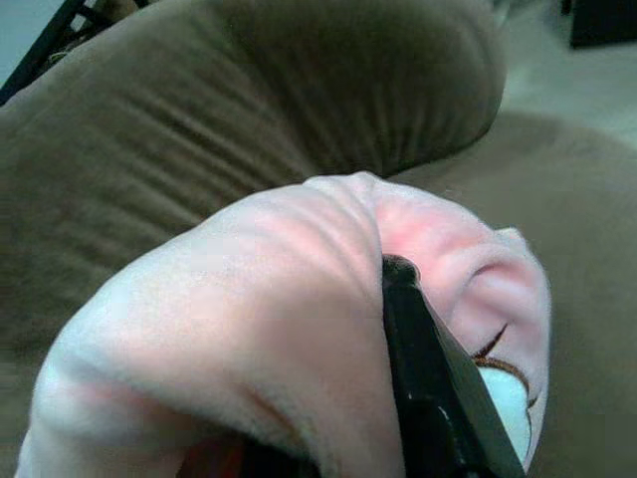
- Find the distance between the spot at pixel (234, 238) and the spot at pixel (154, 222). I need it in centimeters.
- 37.8 cm.
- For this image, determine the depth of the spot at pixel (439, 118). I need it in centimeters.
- 53.6 cm.
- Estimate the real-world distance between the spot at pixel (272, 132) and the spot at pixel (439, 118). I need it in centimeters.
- 22.3 cm.
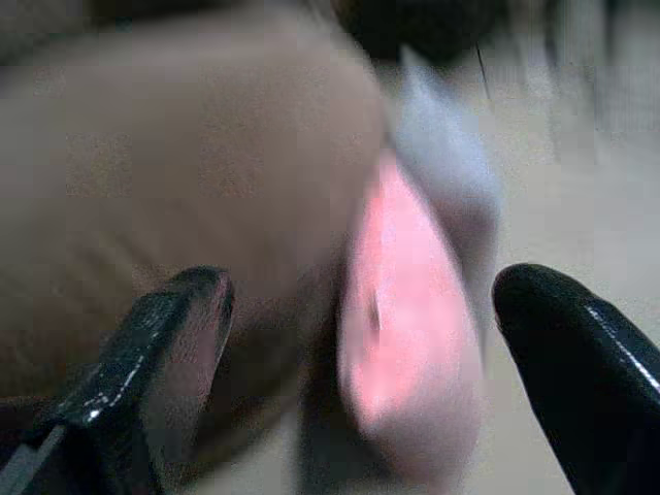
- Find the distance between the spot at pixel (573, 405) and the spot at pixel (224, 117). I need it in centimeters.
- 40.0 cm.
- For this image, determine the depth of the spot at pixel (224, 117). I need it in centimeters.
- 41.0 cm.
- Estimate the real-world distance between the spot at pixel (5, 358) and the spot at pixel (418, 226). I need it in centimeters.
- 35.6 cm.
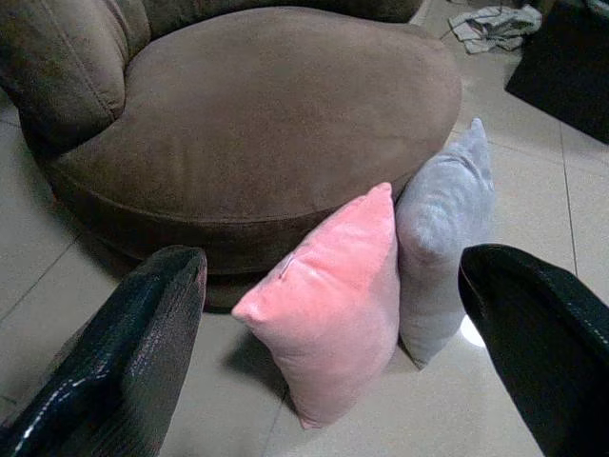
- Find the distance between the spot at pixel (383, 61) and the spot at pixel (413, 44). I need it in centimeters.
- 13.3 cm.
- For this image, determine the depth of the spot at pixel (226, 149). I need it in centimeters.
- 51.2 cm.
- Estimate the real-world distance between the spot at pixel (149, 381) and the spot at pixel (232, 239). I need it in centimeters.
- 46.4 cm.
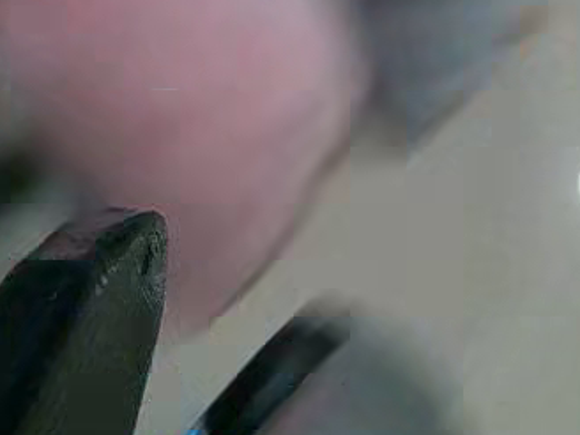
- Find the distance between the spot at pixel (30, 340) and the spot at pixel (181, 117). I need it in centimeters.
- 34.3 cm.
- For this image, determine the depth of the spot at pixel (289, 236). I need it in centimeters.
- 55.9 cm.
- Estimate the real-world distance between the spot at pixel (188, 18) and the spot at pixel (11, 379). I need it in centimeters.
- 32.7 cm.
